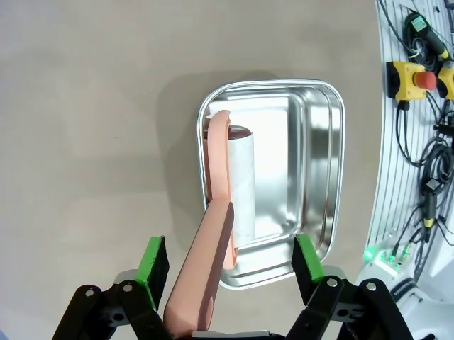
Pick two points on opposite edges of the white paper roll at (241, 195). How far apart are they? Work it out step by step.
True size ≈ 10.4 cm
Endpoints: (240, 126), (243, 244)
Size in the image = sqrt((243 - 240)^2 + (244 - 126)^2) = 118 px
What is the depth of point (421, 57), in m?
0.436
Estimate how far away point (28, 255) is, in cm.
21.8
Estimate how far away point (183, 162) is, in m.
0.238
